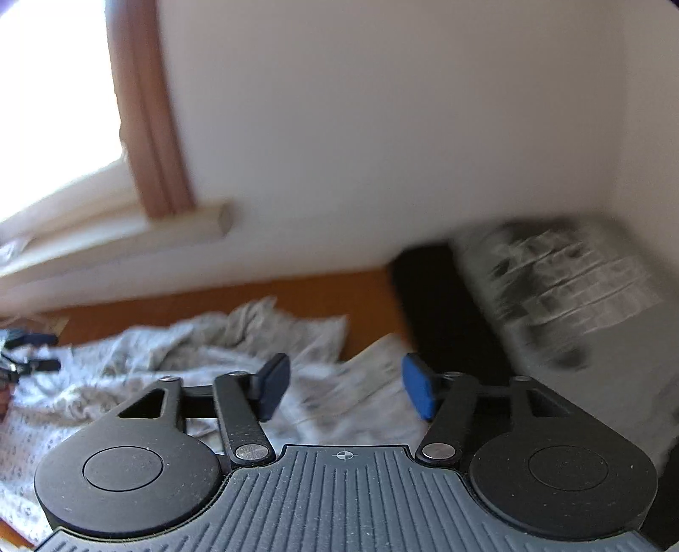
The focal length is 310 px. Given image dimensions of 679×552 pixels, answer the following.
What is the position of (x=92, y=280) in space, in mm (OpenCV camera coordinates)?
(-398, -3, 380)

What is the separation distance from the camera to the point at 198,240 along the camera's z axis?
325 millimetres

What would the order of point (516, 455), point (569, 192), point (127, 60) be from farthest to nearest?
point (569, 192), point (127, 60), point (516, 455)

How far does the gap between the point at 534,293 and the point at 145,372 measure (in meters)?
0.402

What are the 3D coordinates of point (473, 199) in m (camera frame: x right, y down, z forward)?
(0.158, -0.102, 0.356)

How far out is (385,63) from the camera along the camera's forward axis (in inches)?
10.24

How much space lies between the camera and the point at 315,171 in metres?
0.326

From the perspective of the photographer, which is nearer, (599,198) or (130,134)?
(130,134)

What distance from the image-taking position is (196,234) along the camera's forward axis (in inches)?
12.59

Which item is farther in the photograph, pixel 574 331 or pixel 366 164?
pixel 366 164

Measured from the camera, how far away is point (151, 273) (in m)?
0.383

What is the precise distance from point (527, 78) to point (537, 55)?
37 mm

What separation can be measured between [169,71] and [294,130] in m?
0.157

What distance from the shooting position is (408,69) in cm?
26.4

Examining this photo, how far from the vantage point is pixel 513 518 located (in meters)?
0.035

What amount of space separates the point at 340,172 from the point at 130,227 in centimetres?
27.3

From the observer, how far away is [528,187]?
1.139 ft
